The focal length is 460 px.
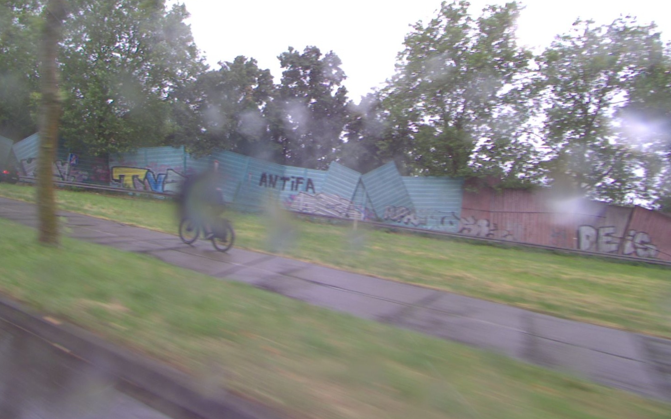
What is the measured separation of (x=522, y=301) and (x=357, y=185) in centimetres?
2779

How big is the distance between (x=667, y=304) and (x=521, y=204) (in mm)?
24030

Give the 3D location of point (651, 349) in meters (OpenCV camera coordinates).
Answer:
(4.52, 1.93, 6.65)

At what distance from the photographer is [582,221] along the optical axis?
35709mm

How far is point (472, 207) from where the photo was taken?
1421 inches

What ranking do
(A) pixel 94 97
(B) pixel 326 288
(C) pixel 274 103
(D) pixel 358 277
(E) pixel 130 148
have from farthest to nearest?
(C) pixel 274 103 > (E) pixel 130 148 > (A) pixel 94 97 > (D) pixel 358 277 > (B) pixel 326 288

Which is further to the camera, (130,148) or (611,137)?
(130,148)

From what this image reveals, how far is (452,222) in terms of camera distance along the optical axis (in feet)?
119

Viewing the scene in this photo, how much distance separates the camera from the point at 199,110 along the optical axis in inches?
1493

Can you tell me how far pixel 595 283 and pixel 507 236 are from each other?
2165 cm

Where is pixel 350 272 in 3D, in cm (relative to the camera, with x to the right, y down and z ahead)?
(33, 137, 1024)

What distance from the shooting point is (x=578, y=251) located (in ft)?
113

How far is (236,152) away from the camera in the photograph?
1523 inches

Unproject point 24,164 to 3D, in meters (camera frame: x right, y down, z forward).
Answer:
(-26.17, -3.61, 37.69)

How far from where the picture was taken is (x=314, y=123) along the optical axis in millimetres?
48907

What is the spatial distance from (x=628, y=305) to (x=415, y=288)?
554 centimetres

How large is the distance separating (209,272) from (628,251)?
36.5 metres

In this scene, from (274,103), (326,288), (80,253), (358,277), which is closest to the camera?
(80,253)

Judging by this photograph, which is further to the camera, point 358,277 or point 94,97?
point 94,97

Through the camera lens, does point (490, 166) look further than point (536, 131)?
No

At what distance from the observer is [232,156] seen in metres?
36.9

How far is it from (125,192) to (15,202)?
21.1 m

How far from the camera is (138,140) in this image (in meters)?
37.2
